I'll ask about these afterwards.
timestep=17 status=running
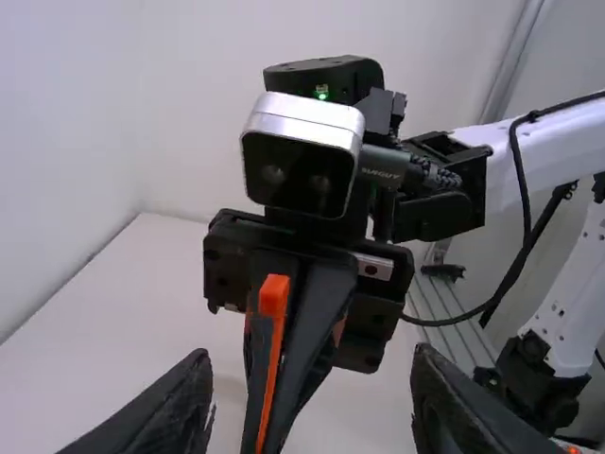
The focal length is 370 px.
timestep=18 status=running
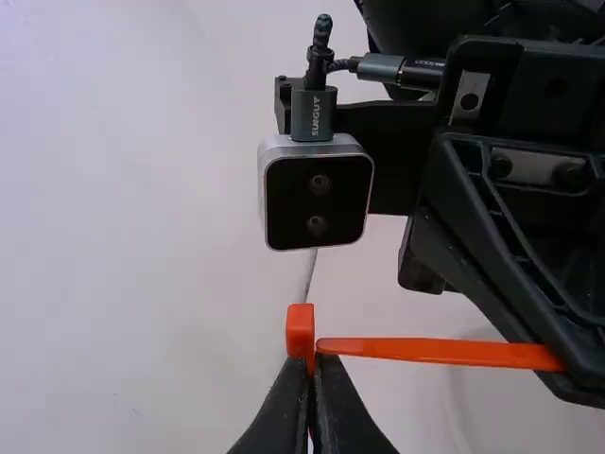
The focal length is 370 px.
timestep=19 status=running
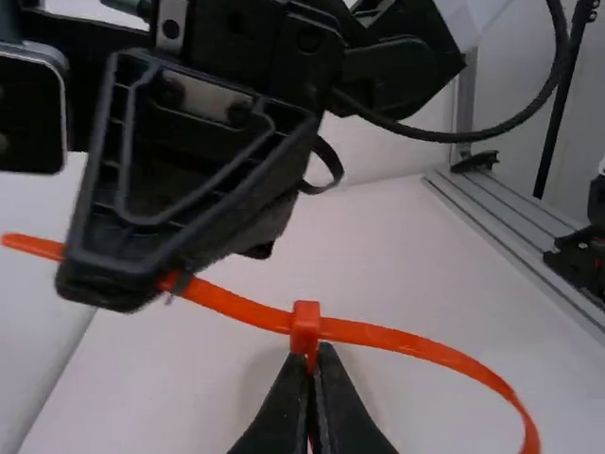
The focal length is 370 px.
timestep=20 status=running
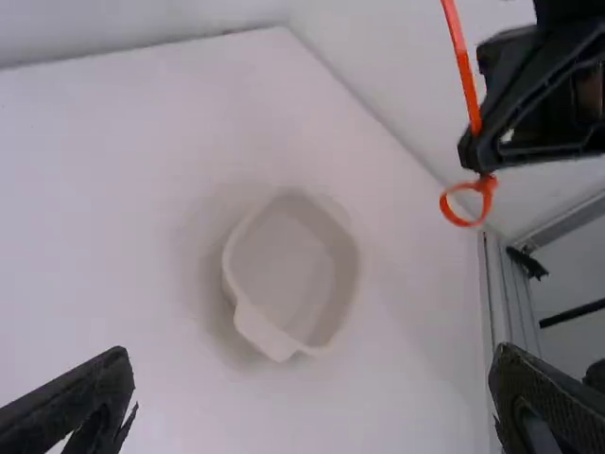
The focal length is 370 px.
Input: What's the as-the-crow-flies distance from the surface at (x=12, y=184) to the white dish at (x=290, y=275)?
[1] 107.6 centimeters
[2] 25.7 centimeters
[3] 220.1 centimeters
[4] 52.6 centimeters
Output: [2] 25.7 centimeters
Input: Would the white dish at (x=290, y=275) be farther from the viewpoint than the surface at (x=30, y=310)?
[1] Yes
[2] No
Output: [1] Yes
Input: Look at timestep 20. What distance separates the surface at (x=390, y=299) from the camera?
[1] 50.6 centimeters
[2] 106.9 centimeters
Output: [1] 50.6 centimeters
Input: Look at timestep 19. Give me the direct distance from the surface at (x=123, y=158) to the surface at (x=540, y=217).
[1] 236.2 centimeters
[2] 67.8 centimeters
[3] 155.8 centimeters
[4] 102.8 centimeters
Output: [2] 67.8 centimeters
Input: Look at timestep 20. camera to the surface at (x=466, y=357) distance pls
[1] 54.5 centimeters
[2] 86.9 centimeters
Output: [1] 54.5 centimeters
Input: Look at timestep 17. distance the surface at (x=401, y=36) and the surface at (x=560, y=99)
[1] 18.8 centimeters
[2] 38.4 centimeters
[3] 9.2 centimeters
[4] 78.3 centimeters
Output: [2] 38.4 centimeters
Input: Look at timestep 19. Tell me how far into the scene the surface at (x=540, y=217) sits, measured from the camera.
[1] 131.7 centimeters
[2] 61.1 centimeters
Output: [2] 61.1 centimeters
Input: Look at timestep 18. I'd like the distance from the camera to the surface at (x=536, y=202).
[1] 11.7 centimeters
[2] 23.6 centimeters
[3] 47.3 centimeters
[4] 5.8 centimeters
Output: [1] 11.7 centimeters
